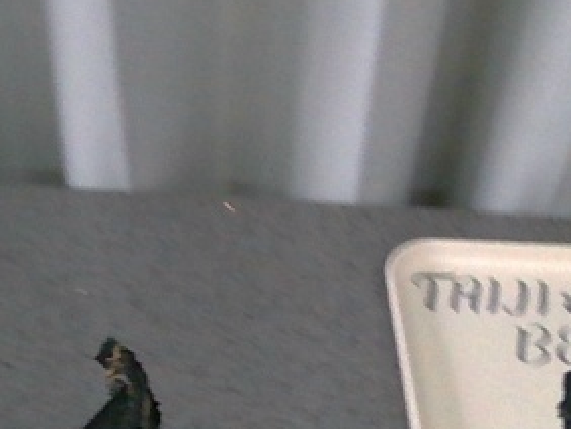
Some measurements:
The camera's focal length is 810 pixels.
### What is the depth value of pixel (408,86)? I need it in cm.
47.5 centimeters

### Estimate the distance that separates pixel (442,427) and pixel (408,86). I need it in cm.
19.8 centimeters

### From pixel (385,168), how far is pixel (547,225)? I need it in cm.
11.7 centimeters

